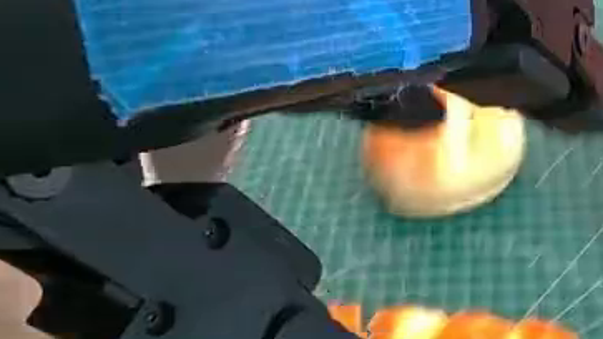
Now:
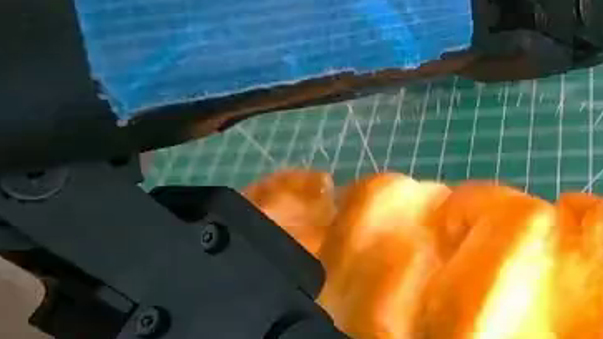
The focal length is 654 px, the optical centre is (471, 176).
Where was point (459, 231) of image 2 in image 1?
out of view
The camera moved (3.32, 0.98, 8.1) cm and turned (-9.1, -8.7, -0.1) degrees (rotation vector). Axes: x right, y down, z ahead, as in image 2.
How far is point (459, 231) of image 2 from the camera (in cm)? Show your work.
In image 1: out of view, so can't triangulate
Estimated depth ≈ 14.1 cm
